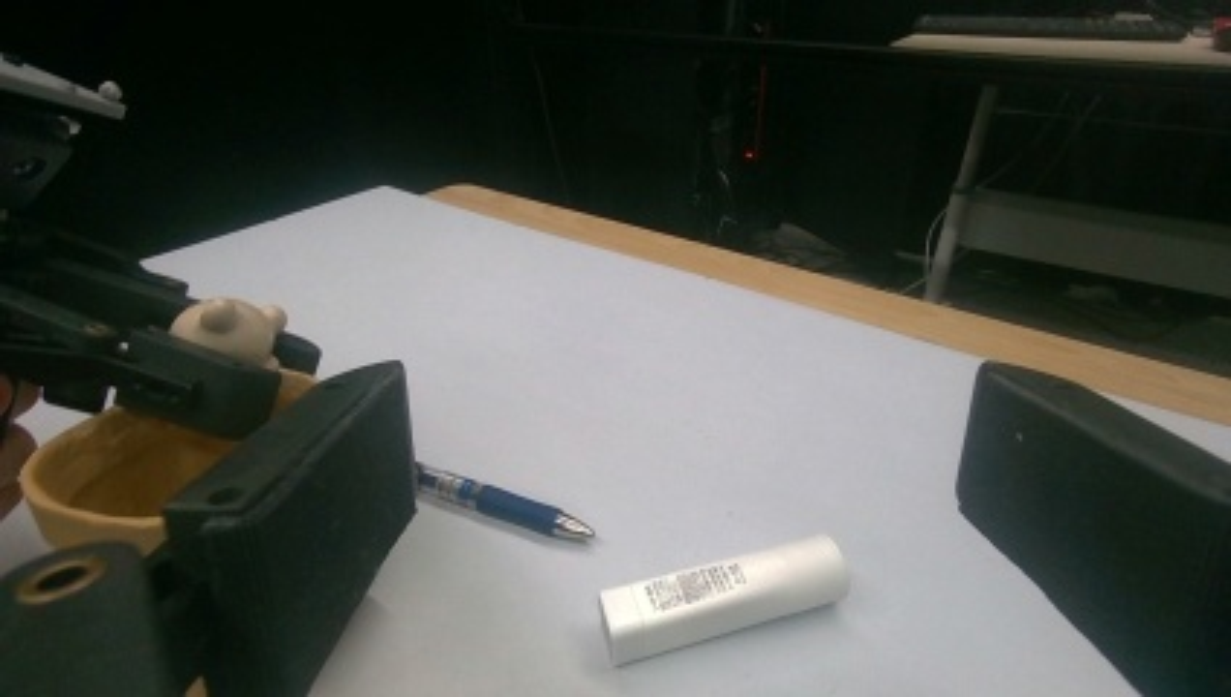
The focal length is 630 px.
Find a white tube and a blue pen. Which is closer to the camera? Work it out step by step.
White tube: pixel (689, 605), depth: about 21.6 cm
Blue pen: pixel (506, 506), depth: about 27.1 cm
Depths: 21.6 < 27.1
Closer: white tube
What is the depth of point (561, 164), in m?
1.590
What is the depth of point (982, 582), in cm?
24.5
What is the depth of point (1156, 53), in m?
1.030
